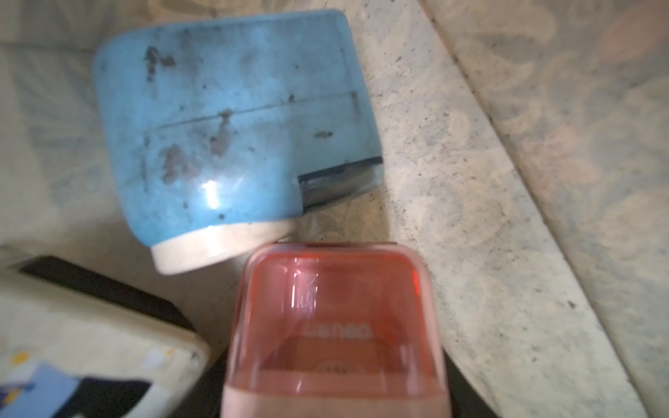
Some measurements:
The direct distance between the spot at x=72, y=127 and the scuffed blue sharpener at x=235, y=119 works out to 7.8 centimetres.
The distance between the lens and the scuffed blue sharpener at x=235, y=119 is 6.7 centimetres.
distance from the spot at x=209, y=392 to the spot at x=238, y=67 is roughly 8.9 centimetres
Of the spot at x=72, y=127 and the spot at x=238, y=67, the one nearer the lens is the spot at x=238, y=67.
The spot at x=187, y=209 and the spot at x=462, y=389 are 8.7 centimetres apart.
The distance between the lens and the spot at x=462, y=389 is 6.3 centimetres.
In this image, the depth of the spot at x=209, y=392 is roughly 6.8 centimetres.
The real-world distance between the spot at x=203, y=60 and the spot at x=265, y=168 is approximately 3.3 centimetres.
